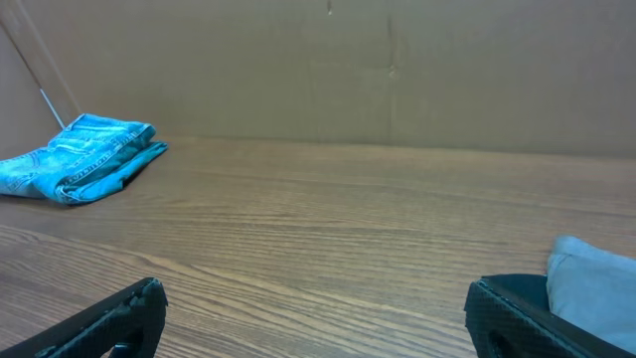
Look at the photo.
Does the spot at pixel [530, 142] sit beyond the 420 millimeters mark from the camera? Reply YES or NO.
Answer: YES.
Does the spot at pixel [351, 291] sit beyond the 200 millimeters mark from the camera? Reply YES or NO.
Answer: YES.
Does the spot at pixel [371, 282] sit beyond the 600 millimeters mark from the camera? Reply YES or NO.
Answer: NO.
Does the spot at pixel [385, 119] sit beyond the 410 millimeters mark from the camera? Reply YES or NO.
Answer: YES.
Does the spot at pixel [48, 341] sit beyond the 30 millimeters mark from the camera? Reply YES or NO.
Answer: YES.
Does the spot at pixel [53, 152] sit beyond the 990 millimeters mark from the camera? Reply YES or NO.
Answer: NO.
